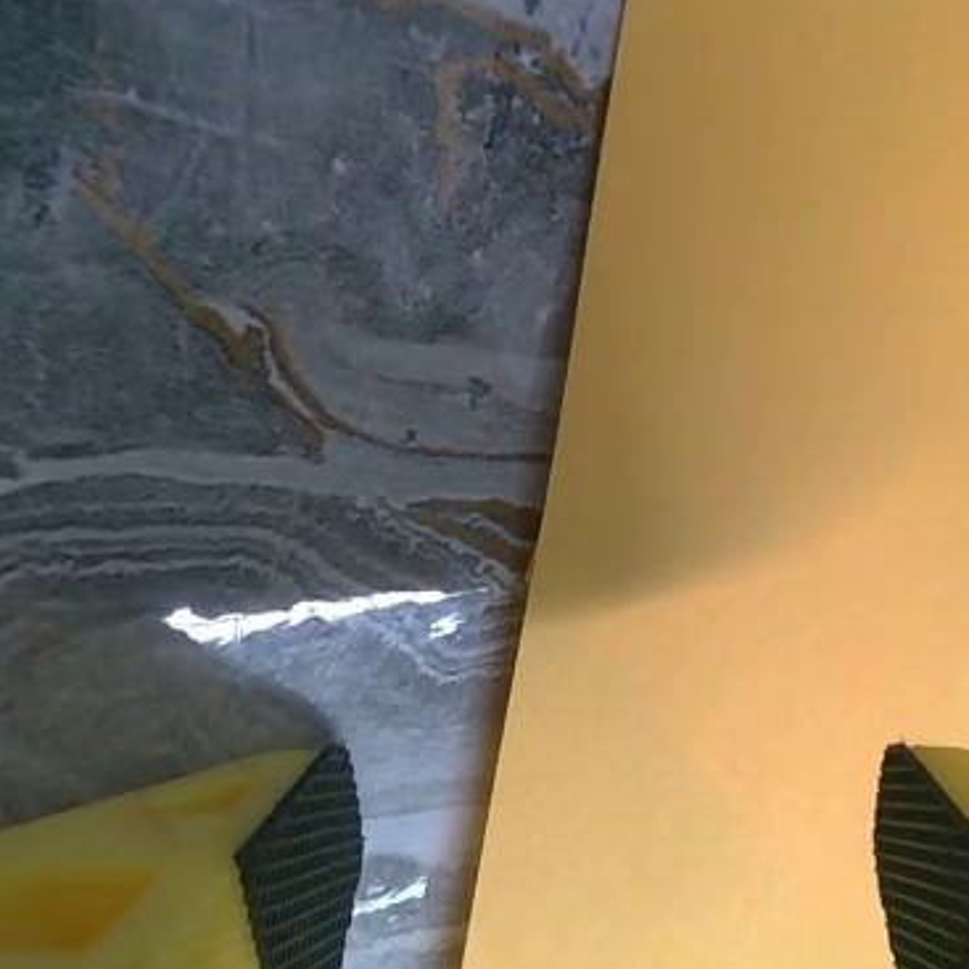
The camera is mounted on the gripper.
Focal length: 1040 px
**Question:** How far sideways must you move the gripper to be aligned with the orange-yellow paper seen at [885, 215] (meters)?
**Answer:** I'd say 0.028 m to the right.

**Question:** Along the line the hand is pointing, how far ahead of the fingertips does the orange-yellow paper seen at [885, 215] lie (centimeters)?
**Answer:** 3.8 cm along the approach axis.

